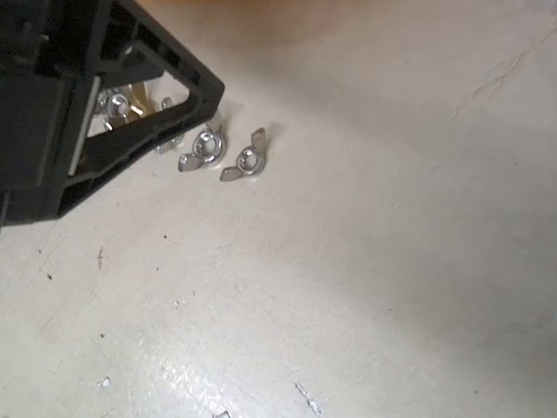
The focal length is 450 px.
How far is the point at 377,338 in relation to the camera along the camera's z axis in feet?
0.750

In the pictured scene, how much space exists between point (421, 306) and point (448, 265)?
0.022 m

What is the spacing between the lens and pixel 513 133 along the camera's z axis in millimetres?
227

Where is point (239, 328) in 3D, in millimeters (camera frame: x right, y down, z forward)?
(-23, 61, 250)

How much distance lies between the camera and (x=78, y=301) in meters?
0.287

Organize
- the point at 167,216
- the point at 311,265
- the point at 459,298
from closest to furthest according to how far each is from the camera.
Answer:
the point at 459,298, the point at 311,265, the point at 167,216

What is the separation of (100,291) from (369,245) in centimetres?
17.1

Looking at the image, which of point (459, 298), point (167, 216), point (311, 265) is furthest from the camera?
point (167, 216)

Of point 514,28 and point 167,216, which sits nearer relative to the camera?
point 514,28

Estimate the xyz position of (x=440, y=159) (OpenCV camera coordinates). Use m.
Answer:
(0.078, -0.023, 0.235)

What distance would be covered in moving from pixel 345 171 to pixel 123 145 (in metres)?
0.131

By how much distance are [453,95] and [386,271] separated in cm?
8.9

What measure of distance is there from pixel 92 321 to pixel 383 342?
0.586ft

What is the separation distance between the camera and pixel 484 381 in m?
0.213

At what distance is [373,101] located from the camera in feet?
0.821

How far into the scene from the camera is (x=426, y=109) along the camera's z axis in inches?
9.49

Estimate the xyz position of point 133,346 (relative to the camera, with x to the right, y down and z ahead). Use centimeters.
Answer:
(-9.0, 7.8, 26.8)

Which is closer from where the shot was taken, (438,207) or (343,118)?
(438,207)

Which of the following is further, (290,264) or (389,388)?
(290,264)

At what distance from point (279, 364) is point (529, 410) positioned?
11.0cm

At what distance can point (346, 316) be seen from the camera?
235mm

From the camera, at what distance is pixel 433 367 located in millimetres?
220

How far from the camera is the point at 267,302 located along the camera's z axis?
248 millimetres
